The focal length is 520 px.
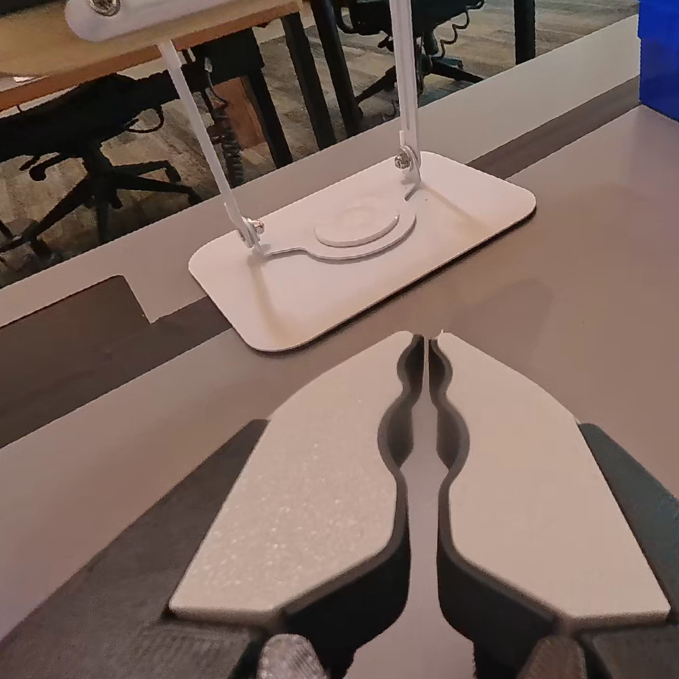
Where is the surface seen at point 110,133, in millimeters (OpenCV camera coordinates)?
(-747, -686, 2001)

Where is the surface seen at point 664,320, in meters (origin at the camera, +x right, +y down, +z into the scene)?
(0.171, -0.009, 0.244)

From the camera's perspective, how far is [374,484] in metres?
0.080

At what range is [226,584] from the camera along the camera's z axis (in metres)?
0.067

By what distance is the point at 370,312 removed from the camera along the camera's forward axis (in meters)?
0.317

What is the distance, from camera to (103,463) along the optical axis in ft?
0.930

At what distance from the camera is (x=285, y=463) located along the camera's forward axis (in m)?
0.086

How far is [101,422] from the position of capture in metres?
0.309

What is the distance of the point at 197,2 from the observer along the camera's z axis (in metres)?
0.256

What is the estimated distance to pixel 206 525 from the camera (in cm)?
7.6

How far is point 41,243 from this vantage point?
7.598ft
